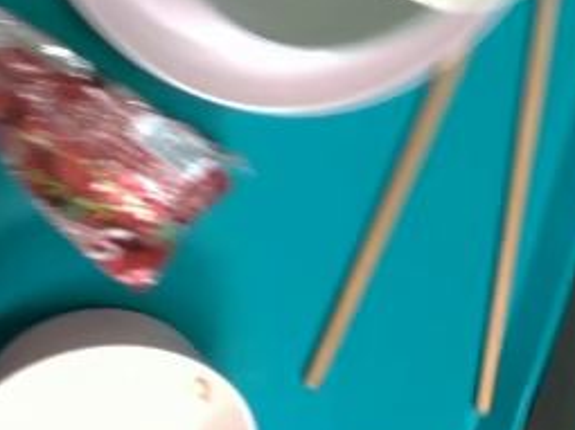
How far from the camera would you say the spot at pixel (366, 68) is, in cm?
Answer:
27.7 centimeters
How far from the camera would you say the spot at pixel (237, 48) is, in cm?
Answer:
26.1 centimeters
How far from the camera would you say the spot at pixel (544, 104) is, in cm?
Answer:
32.5 centimeters
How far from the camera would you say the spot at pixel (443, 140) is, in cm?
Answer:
31.5 centimeters
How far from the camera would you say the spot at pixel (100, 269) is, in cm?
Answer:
28.7 centimeters
